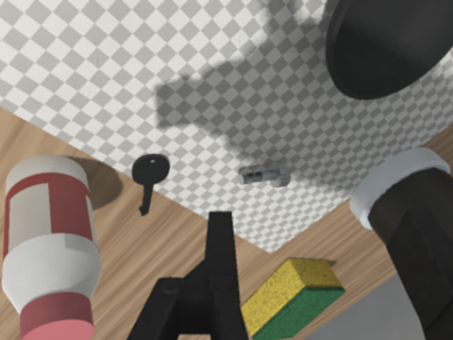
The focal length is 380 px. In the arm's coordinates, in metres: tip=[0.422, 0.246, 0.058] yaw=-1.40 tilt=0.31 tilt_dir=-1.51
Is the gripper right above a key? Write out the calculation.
Key: at (149, 176)
Where the gripper would land: (211, 78)
Gap right in the image ~ -0.042 m
Gap up in the image ~ -0.062 m
Image right, in the arm's axes = (cos(yaw), sin(yaw)) = (cos(-1.40), sin(-1.40)) = (0.170, -0.985)
Image up, in the arm's axes = (-sin(yaw), cos(yaw)) = (0.985, 0.170)
Move = gap right * image right + gap up * image up = -0.042 * (0.170, -0.985) + (-0.062) * (0.985, 0.170) = (-0.068, 0.031) m
New position = tip + move = (0.422, 0.246) + (-0.068, 0.031) = (0.354, 0.277) m
Distance to move = sqrt((-0.068)**2 + 0.031**2) = 0.075 m
Lined up (within 0.02 m)? 0.075 >= 0.02, so no
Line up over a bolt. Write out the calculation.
Bolt: at (273, 175)
Where the gripper would land: (211, 78)
Gap right in the image ~ 0.044 m
Gap up in the image ~ -0.080 m
Image right, in the arm's axes = (cos(yaw), sin(yaw)) = (cos(-1.40), sin(-1.40)) = (0.170, -0.985)
Image up, in the arm's axes = (-sin(yaw), cos(yaw)) = (0.985, 0.170)
Move = gap right * image right + gap up * image up = 0.044 * (0.170, -0.985) + (-0.080) * (0.985, 0.170) = (-0.071, -0.057) m
New position = tip + move = (0.422, 0.246) + (-0.071, -0.057) = (0.351, 0.189) m
Distance to move = sqrt((-0.071)**2 + (-0.057)**2) = 0.091 m
Lined up to begin with (within 0.02 m)? 0.091 >= 0.02, so no
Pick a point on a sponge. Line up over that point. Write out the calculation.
Sponge: at (291, 298)
Where the gripper would land: (211, 78)
Gap right in the image ~ 0.078 m
Gap up in the image ~ -0.246 m
Image right, in the arm's axes = (cos(yaw), sin(yaw)) = (cos(-1.40), sin(-1.40)) = (0.170, -0.985)
Image up, in the arm's axes = (-sin(yaw), cos(yaw)) = (0.985, 0.170)
Move = gap right * image right + gap up * image up = 0.078 * (0.170, -0.985) + (-0.246) * (0.985, 0.170) = (-0.229, -0.119) m
New position = tip + move = (0.422, 0.246) + (-0.229, -0.119) = (0.193, 0.127) m
Distance to move = sqrt((-0.229)**2 + (-0.119)**2) = 0.258 m
Lined up to begin with (within 0.02 m)? 0.258 >= 0.02, so no
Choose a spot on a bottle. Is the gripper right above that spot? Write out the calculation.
Bottle: at (50, 248)
Where the gripper would land: (211, 78)
Gap right in the image ~ -0.099 m
Gap up in the image ~ -0.031 m
Image right, in the arm's axes = (cos(yaw), sin(yaw)) = (cos(-1.40), sin(-1.40)) = (0.170, -0.985)
Image up, in the arm's axes = (-sin(yaw), cos(yaw)) = (0.985, 0.170)
Move = gap right * image right + gap up * image up = -0.099 * (0.170, -0.985) + (-0.031) * (0.985, 0.170) = (-0.047, 0.092) m
New position = tip + move = (0.422, 0.246) + (-0.047, 0.092) = (0.375, 0.338) m
Distance to move = sqrt((-0.047)**2 + 0.092**2) = 0.103 m
Lined up (within 0.02 m)? 0.103 >= 0.02, so no
